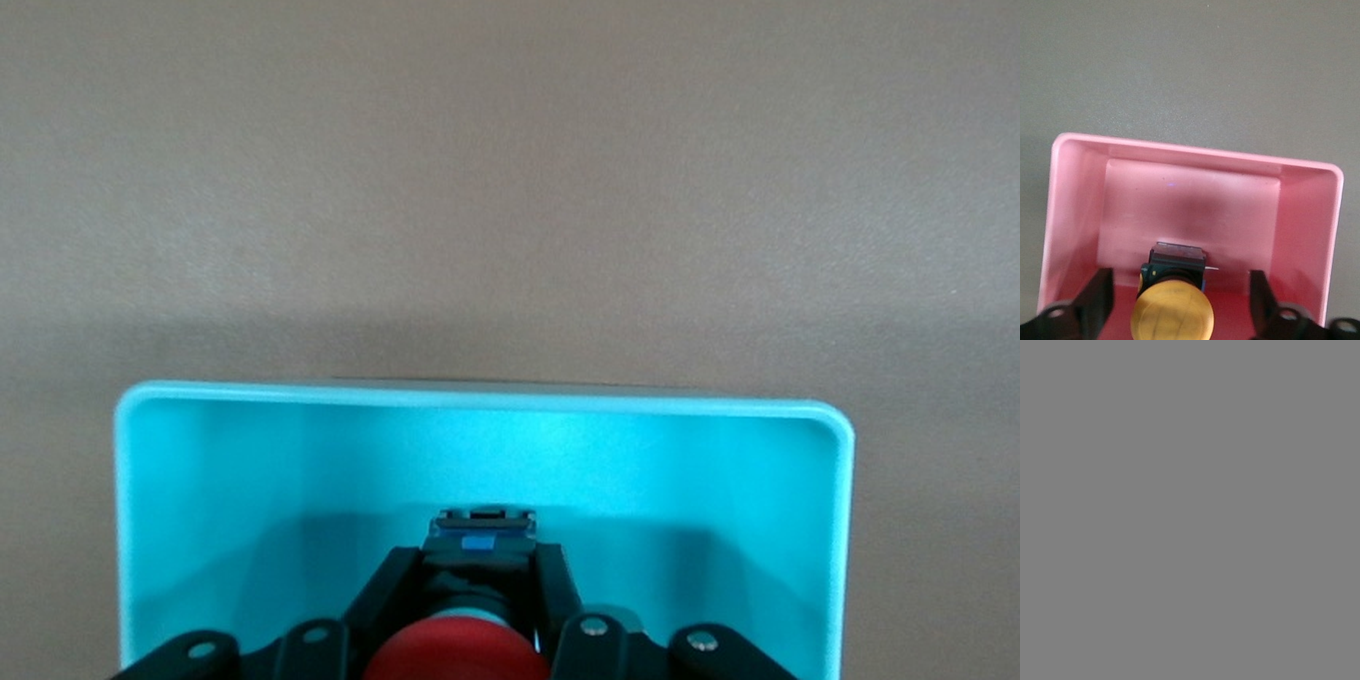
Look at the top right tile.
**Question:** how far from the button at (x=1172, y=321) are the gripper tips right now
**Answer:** 3.2 centimeters

